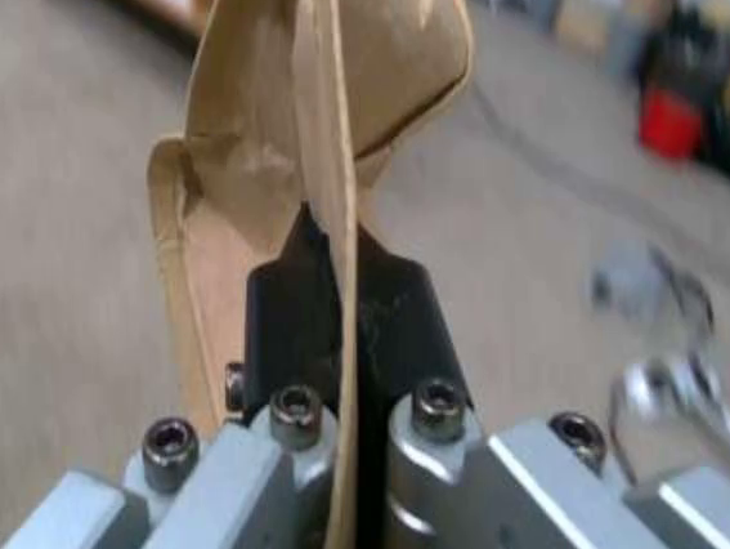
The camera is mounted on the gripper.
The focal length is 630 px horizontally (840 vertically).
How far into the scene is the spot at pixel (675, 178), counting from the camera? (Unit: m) Around 2.408 m.
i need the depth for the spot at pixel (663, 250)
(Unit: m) Maybe 1.832 m.
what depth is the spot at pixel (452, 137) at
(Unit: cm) 190.8 cm from the camera.
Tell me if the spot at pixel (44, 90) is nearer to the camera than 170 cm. yes
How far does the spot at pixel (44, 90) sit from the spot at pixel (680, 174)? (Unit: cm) Just about 220.8 cm.
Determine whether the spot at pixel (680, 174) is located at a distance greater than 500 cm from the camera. no
